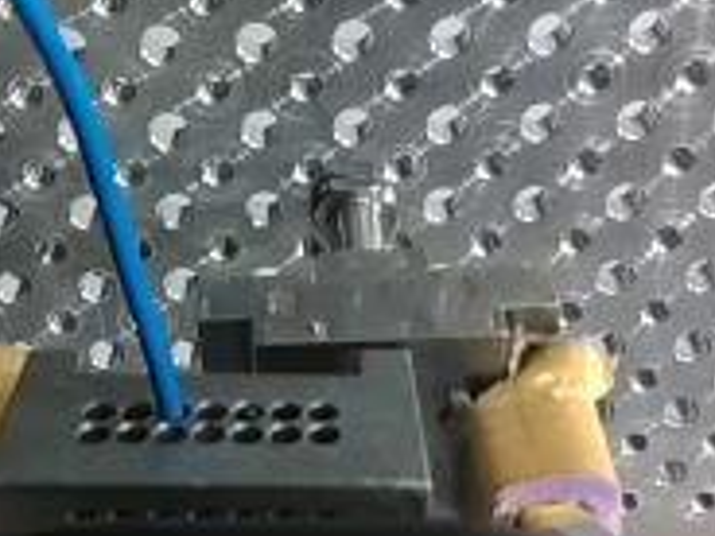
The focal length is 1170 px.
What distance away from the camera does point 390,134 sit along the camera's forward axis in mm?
252

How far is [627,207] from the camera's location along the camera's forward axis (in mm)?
264

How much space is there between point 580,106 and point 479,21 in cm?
3.0

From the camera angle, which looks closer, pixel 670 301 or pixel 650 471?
pixel 670 301

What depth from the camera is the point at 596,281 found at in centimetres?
27.5

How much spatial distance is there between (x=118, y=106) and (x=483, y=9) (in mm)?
79

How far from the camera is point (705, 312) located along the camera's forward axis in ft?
0.918

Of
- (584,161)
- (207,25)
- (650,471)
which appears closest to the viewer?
(207,25)

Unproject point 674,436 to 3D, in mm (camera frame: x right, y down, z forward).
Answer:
(78, 42, 300)

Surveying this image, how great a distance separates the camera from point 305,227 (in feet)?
0.866

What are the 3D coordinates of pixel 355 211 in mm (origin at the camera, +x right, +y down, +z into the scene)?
(0, -12, 256)

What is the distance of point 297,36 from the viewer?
0.784ft

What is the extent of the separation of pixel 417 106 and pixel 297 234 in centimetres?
4.1

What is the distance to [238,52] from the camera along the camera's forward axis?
24.0cm

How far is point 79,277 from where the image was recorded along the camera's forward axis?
0.882 ft

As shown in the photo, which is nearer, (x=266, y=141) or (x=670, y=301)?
(x=266, y=141)

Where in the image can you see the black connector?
[200,444]
